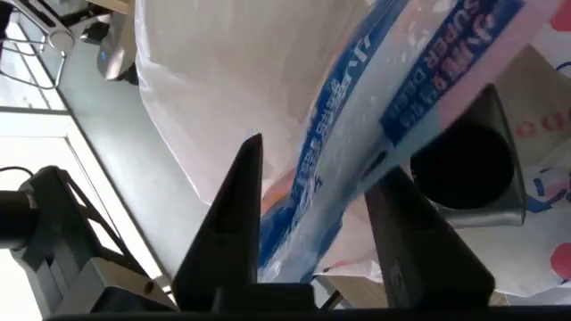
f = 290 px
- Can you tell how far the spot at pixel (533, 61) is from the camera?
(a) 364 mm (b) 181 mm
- b
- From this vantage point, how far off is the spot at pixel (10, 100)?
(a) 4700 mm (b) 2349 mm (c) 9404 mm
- b
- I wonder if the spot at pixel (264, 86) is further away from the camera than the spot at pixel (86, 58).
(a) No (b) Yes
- a
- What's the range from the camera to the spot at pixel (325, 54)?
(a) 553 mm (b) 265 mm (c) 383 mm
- b
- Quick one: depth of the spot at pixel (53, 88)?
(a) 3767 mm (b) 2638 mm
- b
